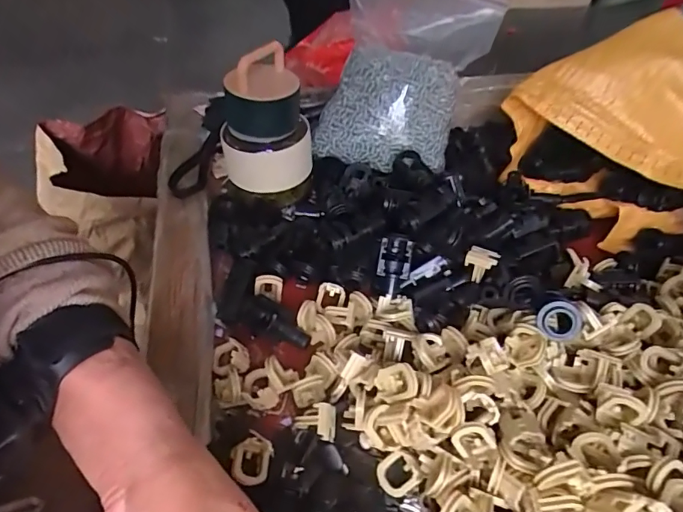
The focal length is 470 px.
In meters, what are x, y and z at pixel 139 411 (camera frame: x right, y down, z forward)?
(-0.093, 0.071, 0.217)

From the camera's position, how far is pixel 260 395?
1.015ft

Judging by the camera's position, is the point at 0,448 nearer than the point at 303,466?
Yes

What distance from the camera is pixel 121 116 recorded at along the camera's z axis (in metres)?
0.839

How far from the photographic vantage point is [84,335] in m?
0.245

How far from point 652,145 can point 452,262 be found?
8.20 inches

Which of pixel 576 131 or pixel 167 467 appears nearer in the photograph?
pixel 167 467

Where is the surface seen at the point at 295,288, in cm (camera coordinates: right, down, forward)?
(-3.8, 2.7, 39.1)

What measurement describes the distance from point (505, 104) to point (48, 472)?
0.448 meters

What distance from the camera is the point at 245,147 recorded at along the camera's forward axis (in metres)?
0.400

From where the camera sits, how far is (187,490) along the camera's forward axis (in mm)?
195

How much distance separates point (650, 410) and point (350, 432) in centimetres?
17.4

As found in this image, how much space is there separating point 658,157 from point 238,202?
364 millimetres

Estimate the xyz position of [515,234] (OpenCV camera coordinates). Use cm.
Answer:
(14.1, -1.7, 38.2)

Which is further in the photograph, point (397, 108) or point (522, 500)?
point (397, 108)

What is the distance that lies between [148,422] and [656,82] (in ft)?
1.539

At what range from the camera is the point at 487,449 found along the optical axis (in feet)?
0.892

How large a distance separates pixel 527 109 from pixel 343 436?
0.328 m

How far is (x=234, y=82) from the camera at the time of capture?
0.369 metres

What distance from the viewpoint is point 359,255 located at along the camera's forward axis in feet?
1.172

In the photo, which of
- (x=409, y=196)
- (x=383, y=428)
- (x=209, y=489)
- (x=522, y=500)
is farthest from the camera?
(x=409, y=196)

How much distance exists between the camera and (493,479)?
10.28 inches

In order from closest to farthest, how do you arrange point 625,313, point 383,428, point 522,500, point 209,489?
point 209,489, point 522,500, point 383,428, point 625,313
